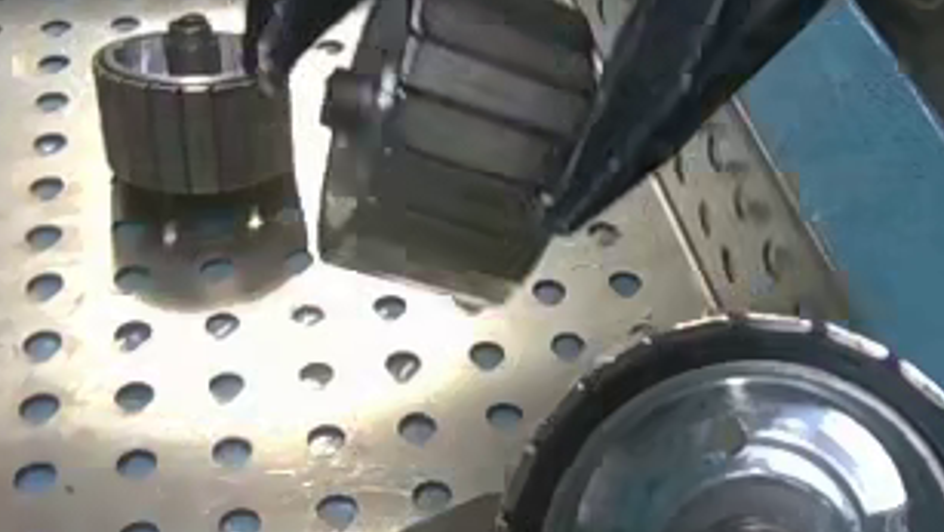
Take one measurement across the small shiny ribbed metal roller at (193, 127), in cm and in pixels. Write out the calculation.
True size: about 3.2 cm
Edge pixels: (186, 16), (198, 191)
Size in the image = sqrt((198 - 186)^2 + (191 - 16)^2) = 175 px
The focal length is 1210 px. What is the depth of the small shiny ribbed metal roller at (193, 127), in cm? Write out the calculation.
Distance from the camera = focal length * true size / size in the image = 1210 * 3.2 / 175 = 22.1 cm
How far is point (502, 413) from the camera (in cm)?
19.8
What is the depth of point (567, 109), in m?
0.124
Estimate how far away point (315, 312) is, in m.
0.213
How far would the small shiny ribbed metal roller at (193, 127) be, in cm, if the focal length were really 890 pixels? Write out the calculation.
Distance from the camera = focal length * true size / size in the image = 890 * 3.2 / 175 = 16.3 cm
